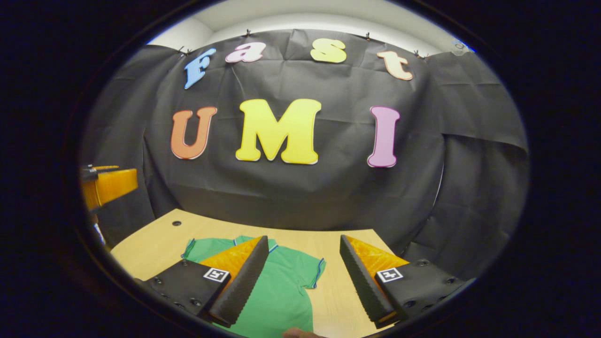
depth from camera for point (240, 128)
61.0cm
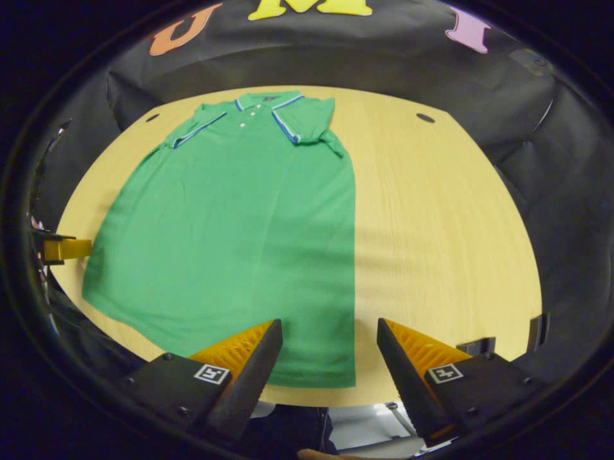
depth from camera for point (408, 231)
22.3cm
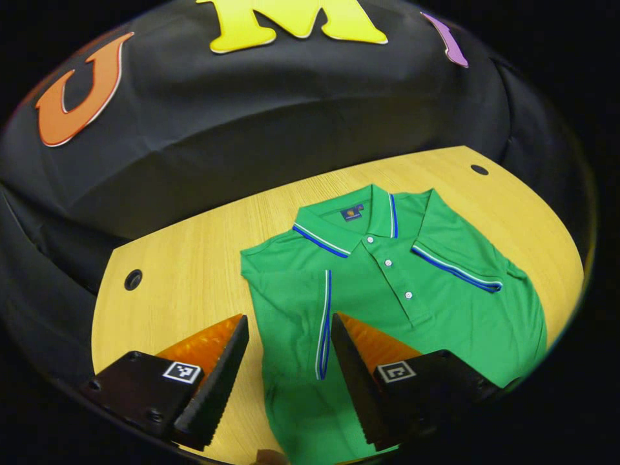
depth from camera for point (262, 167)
37.5cm
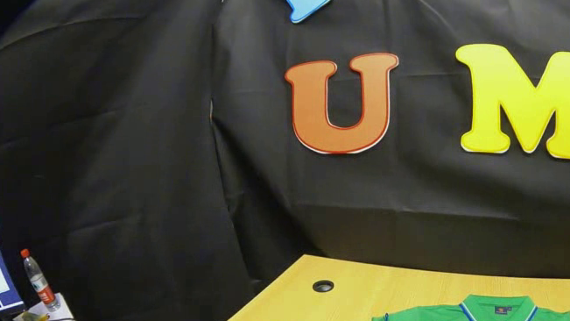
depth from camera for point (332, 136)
69.4cm
